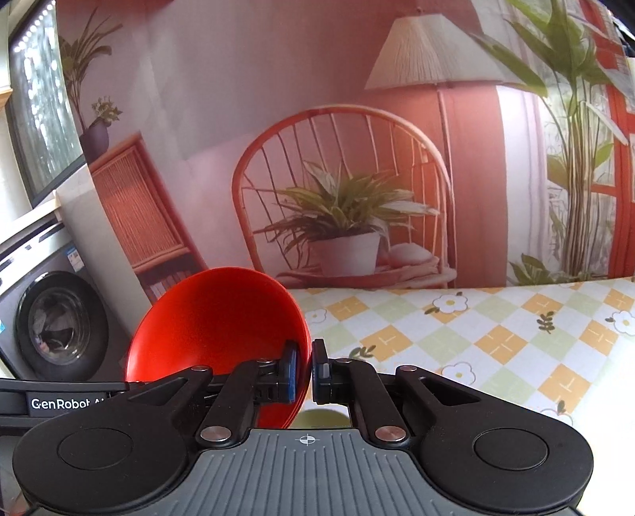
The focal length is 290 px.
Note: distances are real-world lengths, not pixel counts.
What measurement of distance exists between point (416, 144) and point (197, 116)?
38.3cm

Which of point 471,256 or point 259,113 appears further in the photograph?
point 471,256

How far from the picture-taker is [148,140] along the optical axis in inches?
19.30

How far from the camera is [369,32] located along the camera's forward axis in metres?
0.332

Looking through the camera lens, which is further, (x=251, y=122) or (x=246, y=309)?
(x=251, y=122)

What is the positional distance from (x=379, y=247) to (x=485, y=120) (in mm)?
314

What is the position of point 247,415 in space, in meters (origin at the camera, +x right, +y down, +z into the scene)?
(-0.013, 0.033, 0.065)

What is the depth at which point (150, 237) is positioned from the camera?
0.630 metres

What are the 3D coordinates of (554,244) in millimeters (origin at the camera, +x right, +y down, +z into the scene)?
(499, -65, 431)

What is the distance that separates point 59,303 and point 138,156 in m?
0.970

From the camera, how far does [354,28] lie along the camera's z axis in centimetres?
33.1

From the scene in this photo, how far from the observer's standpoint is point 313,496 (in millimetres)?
40

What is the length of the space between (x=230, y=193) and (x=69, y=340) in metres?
1.151

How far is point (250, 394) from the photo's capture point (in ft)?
0.244

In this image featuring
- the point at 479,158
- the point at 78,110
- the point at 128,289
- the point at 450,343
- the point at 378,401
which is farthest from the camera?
the point at 128,289

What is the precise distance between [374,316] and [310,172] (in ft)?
0.864

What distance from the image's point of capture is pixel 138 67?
404 millimetres

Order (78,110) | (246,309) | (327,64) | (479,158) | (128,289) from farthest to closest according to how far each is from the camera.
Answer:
(128,289) → (78,110) → (479,158) → (327,64) → (246,309)

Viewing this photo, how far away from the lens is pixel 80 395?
14.3cm

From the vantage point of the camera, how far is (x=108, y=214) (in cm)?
59.8

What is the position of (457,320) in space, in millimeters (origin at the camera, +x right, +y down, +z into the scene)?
(217, 61, 377)

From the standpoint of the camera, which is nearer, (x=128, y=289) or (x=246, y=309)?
(x=246, y=309)

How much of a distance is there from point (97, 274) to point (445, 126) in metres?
1.444
